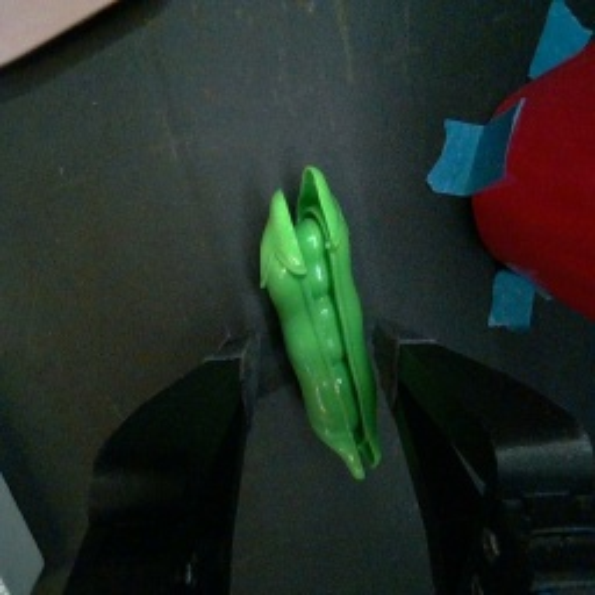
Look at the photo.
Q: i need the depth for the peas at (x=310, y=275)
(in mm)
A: 136
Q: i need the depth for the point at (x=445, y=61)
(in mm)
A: 161
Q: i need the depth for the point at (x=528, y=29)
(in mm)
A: 166
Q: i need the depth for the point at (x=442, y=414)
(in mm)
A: 91
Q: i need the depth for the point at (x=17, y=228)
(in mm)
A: 136
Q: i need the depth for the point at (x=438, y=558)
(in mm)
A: 101
